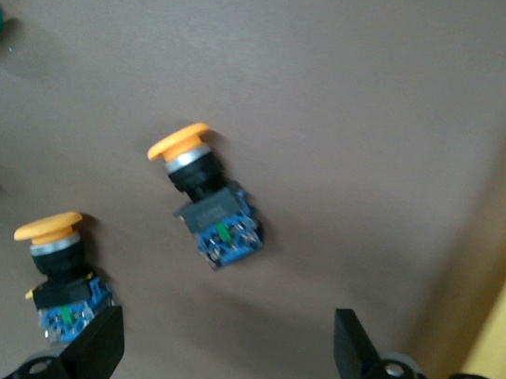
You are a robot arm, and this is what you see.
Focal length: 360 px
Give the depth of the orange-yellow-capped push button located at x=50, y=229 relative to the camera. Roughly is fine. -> 21 centimetres.
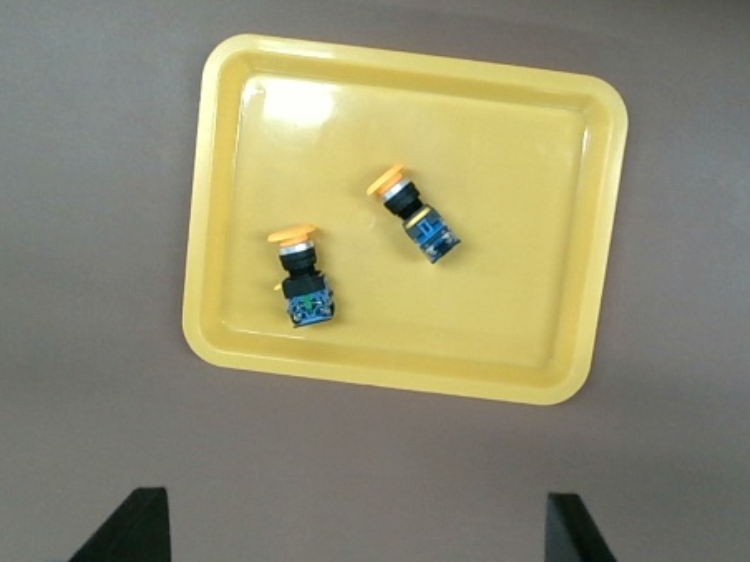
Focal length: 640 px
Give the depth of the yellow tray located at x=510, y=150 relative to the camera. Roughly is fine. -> 53 centimetres.
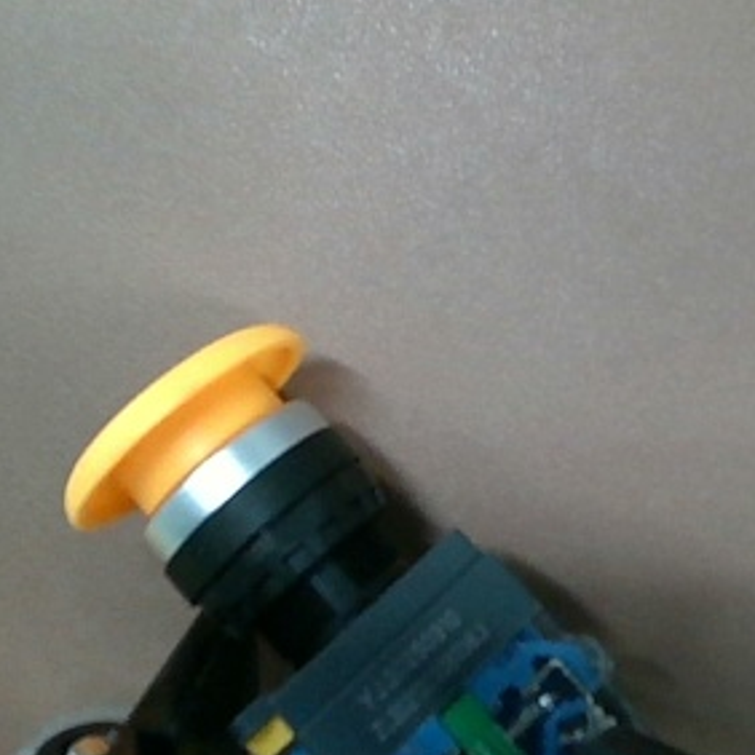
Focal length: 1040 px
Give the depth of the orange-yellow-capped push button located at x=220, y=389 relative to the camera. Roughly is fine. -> 14 centimetres.
